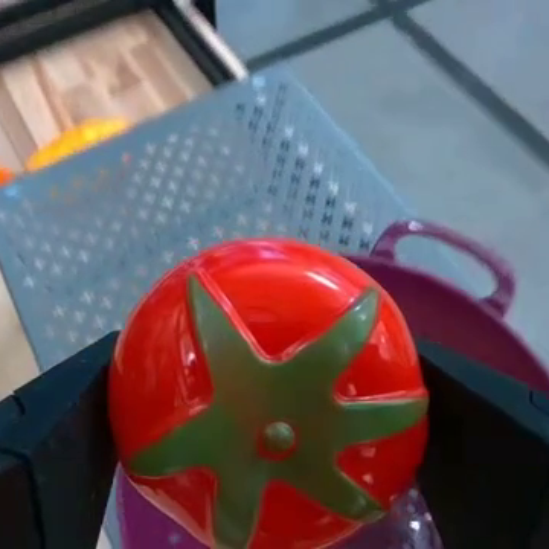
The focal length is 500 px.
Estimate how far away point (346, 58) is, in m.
1.701
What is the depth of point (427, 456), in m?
0.087
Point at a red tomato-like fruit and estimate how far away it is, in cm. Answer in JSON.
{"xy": [269, 394], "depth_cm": 7.6}
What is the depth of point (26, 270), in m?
0.270
